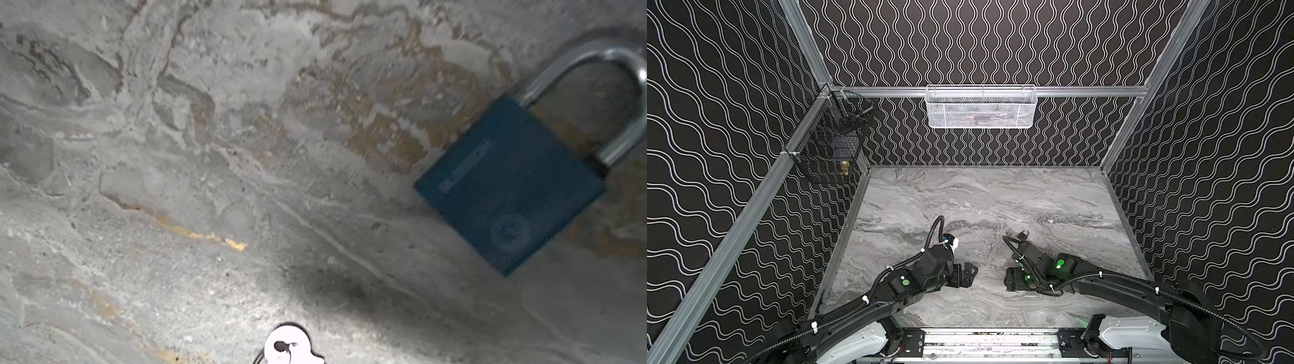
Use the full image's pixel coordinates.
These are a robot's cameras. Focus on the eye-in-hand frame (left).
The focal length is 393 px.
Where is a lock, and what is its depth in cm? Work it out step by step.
Location: (513, 187)
Edges: (504, 94), (603, 193)
Size in pixels = √((603 − 504)² + (193 − 94)²) = 140 px
Actual size ≈ 3.6 cm
Distance = focal length × actual size / size in pixels = 393 × 3.6 / 140 = 10.1 cm
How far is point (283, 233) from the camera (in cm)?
14.5
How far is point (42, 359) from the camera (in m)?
0.191
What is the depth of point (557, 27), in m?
0.111
